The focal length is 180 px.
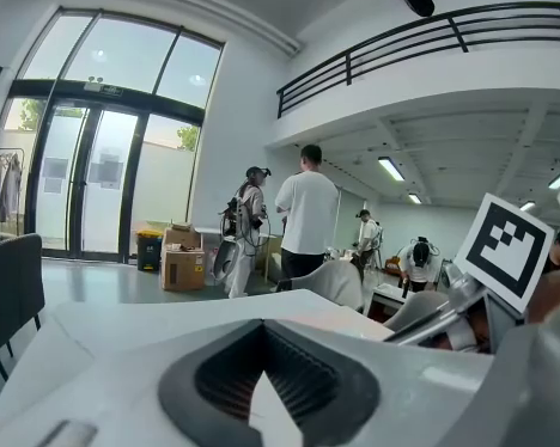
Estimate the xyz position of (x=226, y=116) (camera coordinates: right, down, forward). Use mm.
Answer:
(-834, -1764, 2642)

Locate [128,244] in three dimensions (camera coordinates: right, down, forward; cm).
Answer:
(-219.3, 29.0, 210.2)

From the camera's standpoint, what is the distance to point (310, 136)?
2.579 metres

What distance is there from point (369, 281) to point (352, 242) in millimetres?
1925

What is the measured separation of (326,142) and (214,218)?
7.750 ft

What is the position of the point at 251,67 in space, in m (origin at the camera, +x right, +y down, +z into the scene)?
(-0.453, -2.930, 2.773)

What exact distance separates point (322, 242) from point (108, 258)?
112.66 inches

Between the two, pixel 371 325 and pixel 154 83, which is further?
pixel 154 83

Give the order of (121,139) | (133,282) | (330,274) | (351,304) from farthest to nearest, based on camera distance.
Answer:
1. (121,139)
2. (133,282)
3. (330,274)
4. (351,304)

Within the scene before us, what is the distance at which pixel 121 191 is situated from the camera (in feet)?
6.569

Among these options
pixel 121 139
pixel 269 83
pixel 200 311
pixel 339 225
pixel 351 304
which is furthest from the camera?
pixel 339 225

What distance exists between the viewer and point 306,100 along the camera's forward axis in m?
2.682

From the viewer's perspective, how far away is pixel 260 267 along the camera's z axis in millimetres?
2985

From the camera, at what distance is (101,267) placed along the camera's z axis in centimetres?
173.7

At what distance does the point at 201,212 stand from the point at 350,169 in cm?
361.3

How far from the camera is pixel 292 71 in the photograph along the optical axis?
3.027 m

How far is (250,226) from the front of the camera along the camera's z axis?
185.0 cm

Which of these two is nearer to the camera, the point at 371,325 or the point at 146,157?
the point at 371,325

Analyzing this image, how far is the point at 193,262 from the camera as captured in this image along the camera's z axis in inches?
74.09

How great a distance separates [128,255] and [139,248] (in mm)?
390

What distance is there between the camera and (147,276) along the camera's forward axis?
1.919 metres

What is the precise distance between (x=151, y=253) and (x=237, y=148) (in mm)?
2094
